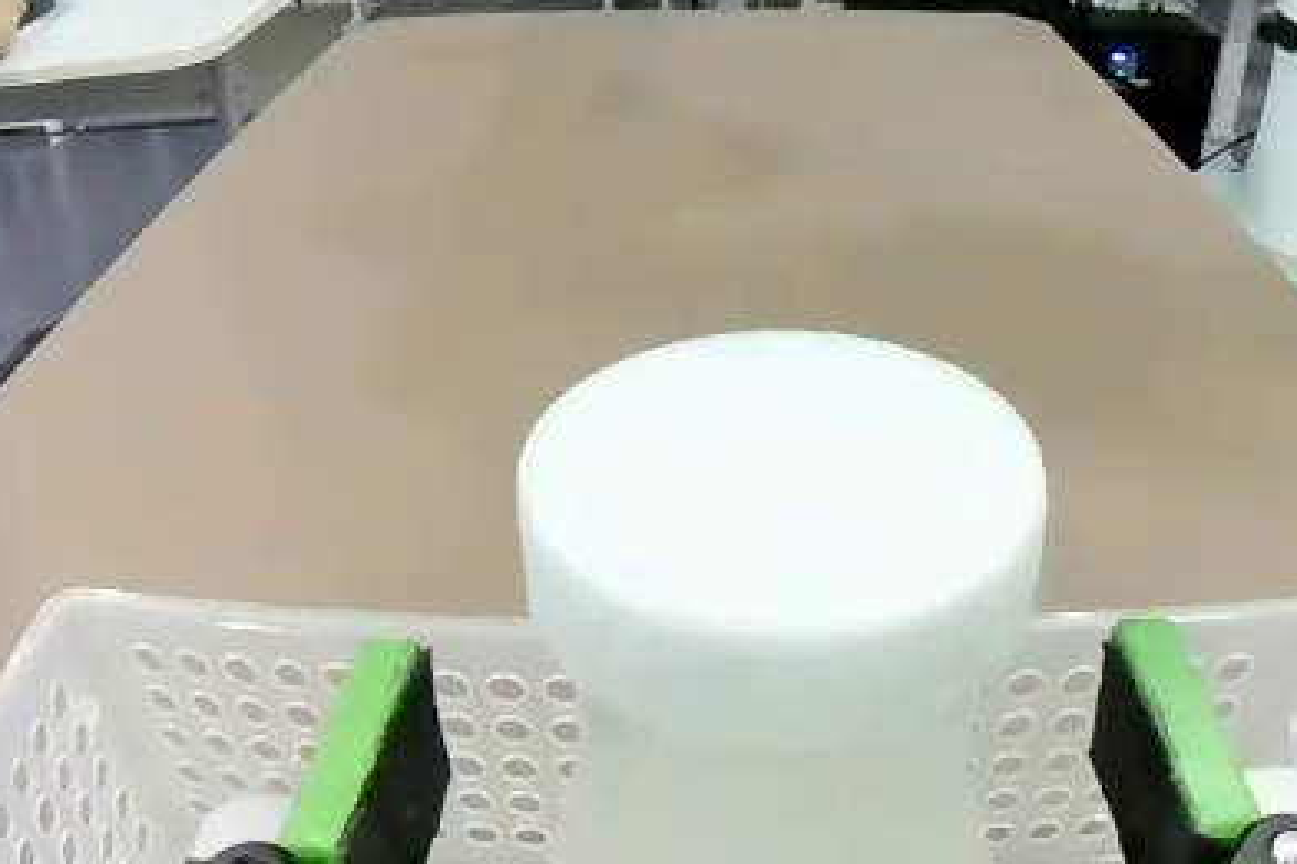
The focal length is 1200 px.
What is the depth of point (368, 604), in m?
0.340
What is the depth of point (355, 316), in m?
0.501
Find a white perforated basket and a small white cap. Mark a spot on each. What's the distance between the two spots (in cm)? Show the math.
White perforated basket: pixel (140, 713), depth ≈ 23.5 cm
Small white cap: pixel (782, 524), depth ≈ 10.7 cm
Difference in the image plane ≈ 16.0 cm
Depth difference = 23.5 − 10.7 = 12.8 cm
Distance = √(difference in the image plane² + depth difference²) = √(16.0² + 12.8²) = 20.5 cm
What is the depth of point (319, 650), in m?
0.228
